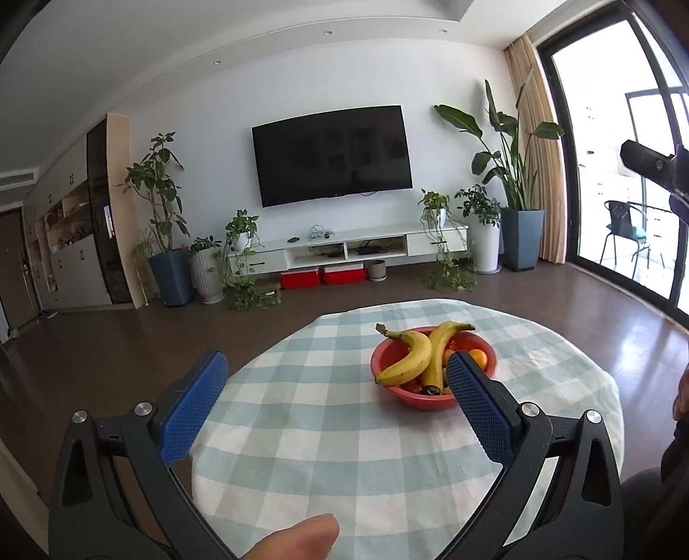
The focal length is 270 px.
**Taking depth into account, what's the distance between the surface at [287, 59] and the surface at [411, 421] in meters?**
2.84

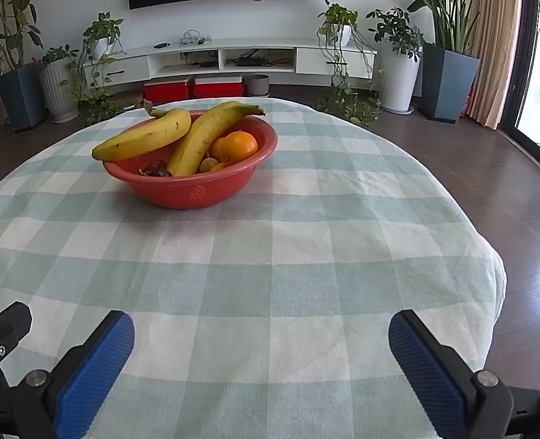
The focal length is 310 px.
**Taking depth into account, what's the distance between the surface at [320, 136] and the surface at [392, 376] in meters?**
0.37

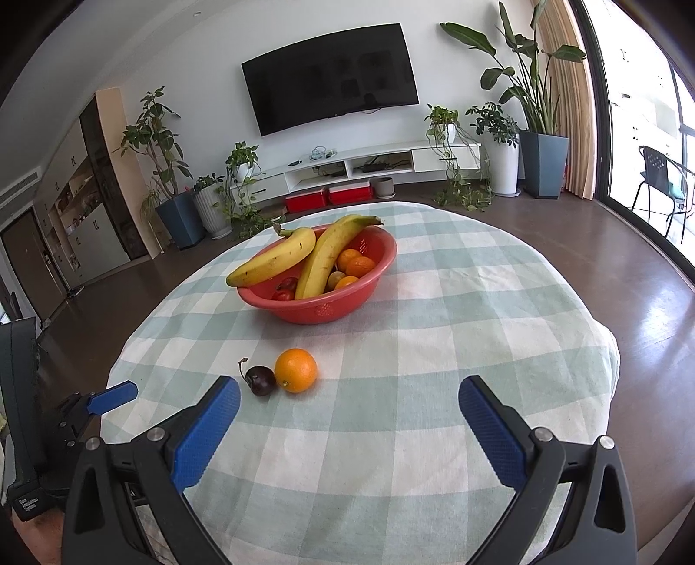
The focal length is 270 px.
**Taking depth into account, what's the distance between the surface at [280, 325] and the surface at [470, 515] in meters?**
0.28

